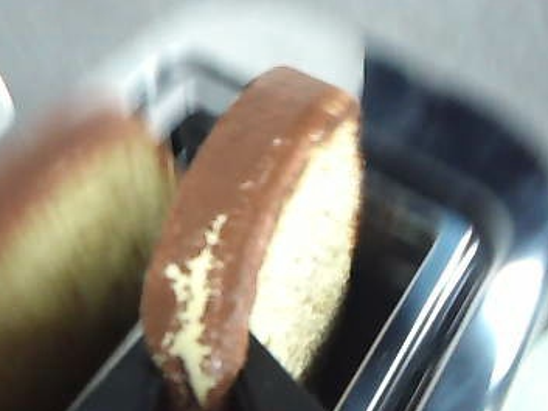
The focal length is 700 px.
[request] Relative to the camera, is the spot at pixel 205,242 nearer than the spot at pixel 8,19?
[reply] yes
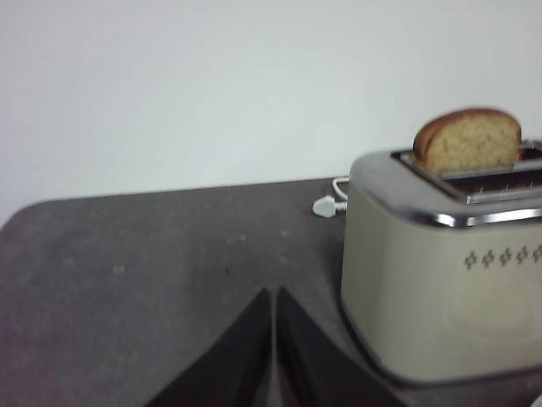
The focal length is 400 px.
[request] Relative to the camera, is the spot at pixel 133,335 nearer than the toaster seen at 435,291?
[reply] no
